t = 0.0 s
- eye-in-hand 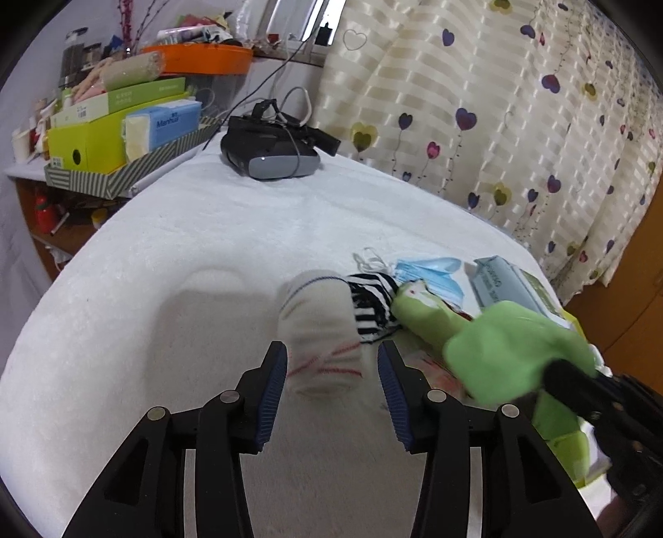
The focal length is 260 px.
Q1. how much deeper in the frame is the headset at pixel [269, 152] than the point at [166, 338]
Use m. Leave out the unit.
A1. 0.150

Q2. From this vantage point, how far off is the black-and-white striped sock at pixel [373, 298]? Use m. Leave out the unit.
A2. 0.188

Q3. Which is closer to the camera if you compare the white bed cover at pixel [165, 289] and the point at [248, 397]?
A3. point at [248, 397]

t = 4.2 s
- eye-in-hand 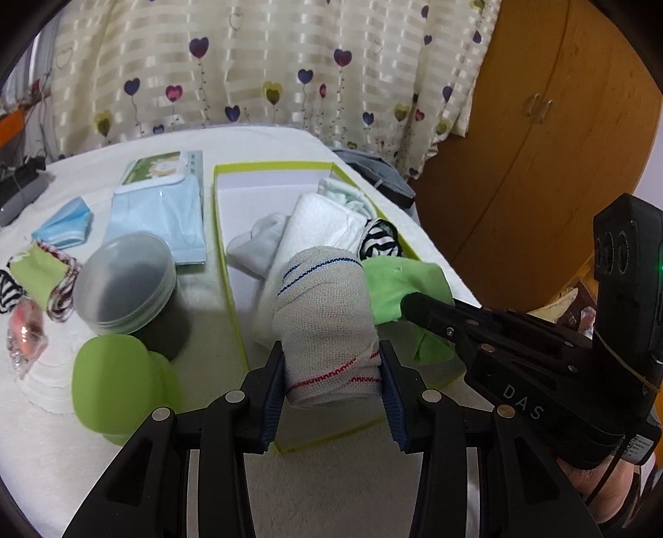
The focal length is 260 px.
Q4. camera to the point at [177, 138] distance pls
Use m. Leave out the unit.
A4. 0.357

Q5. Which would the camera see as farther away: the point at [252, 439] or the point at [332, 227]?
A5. point at [332, 227]

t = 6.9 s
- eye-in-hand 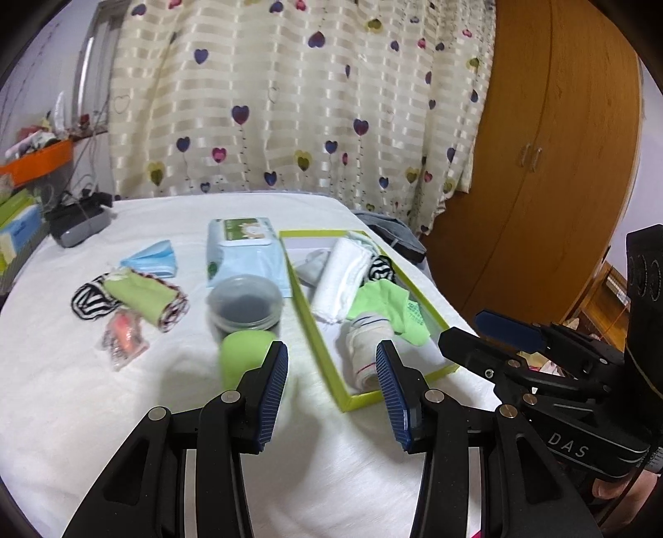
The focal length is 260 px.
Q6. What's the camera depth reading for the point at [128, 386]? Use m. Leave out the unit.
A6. 0.170

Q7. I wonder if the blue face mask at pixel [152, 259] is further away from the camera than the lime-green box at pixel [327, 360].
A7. yes

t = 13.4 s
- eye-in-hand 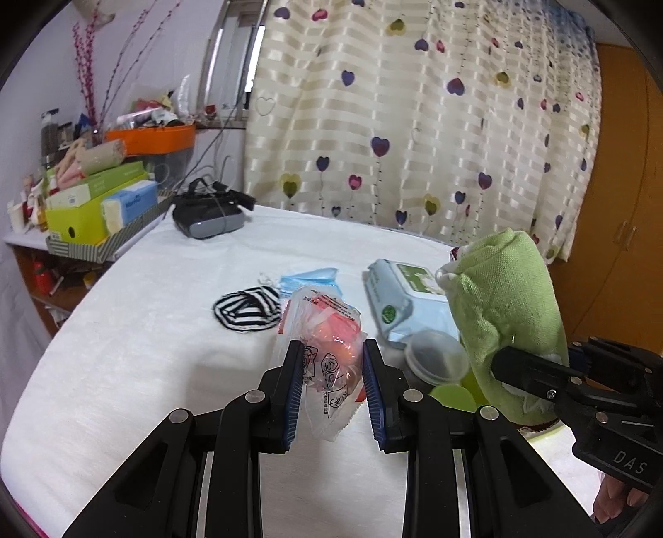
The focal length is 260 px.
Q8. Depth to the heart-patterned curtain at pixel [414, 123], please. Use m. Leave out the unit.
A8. 0.596

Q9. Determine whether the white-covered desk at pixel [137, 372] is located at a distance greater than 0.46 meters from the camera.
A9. no

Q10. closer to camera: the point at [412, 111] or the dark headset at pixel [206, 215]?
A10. dark headset at pixel [206, 215]

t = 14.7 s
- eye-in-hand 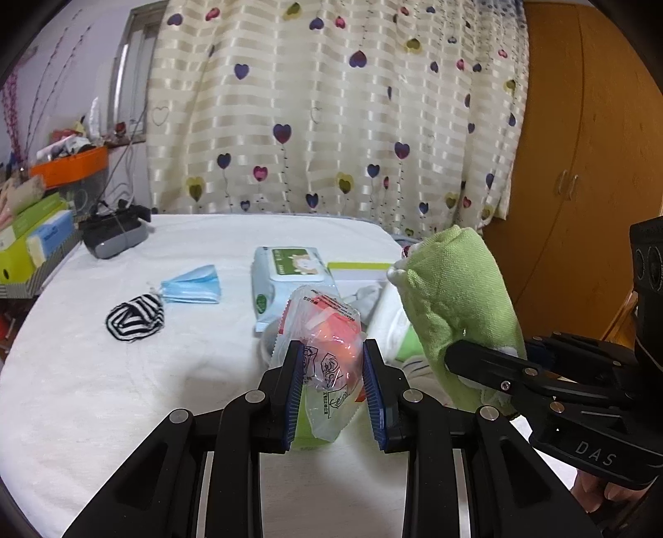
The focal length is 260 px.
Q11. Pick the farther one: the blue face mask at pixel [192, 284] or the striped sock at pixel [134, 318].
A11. blue face mask

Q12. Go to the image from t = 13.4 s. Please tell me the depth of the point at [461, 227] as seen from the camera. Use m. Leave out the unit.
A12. 0.857

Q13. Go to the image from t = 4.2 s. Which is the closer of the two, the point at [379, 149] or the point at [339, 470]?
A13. point at [339, 470]

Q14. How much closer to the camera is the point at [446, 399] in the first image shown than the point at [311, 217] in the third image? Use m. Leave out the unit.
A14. 0.461

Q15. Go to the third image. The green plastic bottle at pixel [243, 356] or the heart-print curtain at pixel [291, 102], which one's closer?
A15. green plastic bottle

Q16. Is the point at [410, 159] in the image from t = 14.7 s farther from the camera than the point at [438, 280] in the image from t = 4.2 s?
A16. yes

